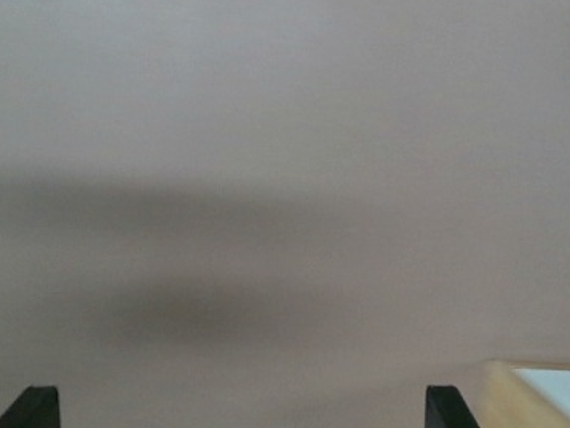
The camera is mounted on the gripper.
Q1. What distance is pixel column 323, row 412 from the camera at in cm?
A1. 45.9 cm

Q2. What is the distance between the camera and pixel column 136, row 305 in cm?
A2. 41.3 cm

Q3. Estimate the camera's range to pixel column 99, row 178. Answer in cm.
A3. 38.8 cm

Q4. Camera-to-pixel column 518, row 312 range in cm?
A4. 47.3 cm

Q5. What's the range from the camera to pixel column 154, row 361 in cm?
A5. 42.4 cm

Q6. Can you tell if pixel column 286, row 409 is more than 20 cm away from the camera? Reply YES or NO.
A6. YES

Q7. Quick one: depth of pixel column 245, row 18 in cm?
A7. 38.2 cm

